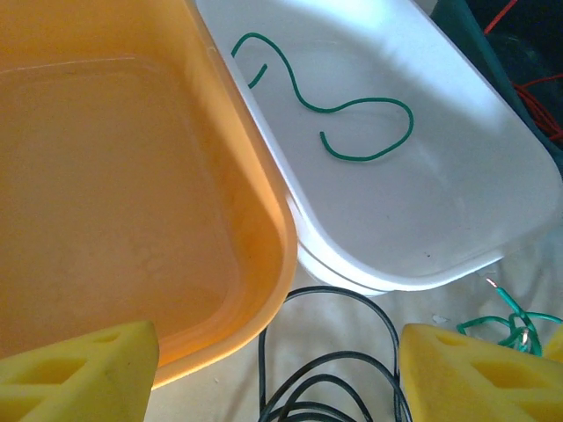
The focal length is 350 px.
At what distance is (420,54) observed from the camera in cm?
25.9

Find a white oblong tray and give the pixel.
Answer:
(422, 202)

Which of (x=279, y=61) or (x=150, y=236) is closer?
(x=150, y=236)

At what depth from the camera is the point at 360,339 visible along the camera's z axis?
19.8cm

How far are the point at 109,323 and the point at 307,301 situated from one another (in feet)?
0.35

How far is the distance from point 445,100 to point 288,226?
0.585 feet

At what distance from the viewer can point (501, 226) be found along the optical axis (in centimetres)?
21.4

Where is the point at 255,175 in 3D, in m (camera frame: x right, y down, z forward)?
(-0.010, -0.019, 0.167)

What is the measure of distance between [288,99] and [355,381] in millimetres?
203

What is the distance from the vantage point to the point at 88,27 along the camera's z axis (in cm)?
22.9

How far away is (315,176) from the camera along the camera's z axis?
24.3 centimetres

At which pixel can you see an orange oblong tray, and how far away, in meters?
(114, 176), 0.213 meters

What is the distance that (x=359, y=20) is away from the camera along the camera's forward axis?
0.953ft

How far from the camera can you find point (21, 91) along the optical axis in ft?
0.75

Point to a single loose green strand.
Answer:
(325, 111)

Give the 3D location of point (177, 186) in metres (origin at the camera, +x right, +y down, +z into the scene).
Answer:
(-0.062, -0.017, 0.218)

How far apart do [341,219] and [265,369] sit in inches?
4.12

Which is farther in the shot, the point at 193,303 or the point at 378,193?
the point at 378,193

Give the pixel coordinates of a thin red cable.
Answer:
(533, 103)

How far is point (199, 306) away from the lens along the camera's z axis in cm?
18.6
